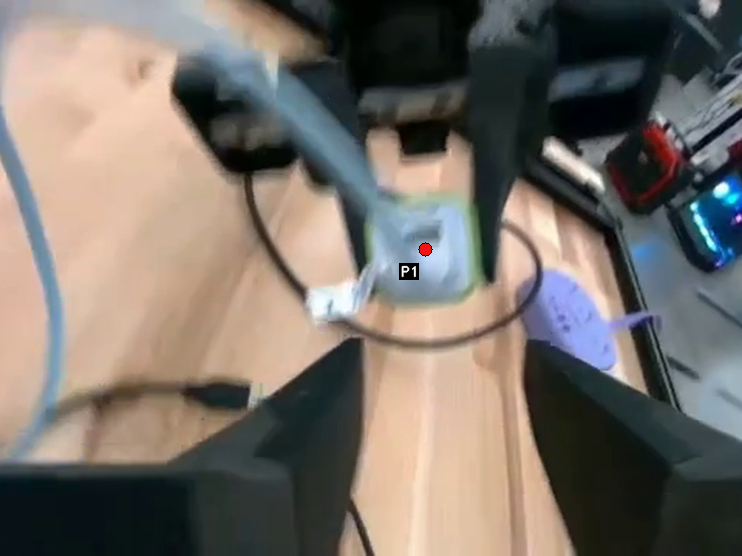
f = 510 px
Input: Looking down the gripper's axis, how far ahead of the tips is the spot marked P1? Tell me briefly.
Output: That'd be 0.04 metres.
